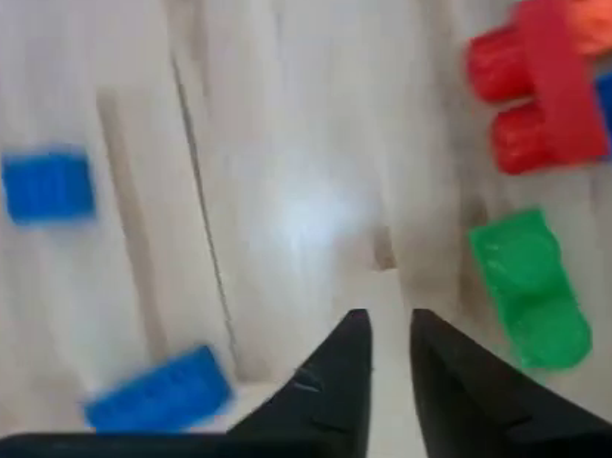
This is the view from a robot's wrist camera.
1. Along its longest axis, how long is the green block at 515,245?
approximately 0.059m
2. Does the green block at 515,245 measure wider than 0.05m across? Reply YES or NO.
NO
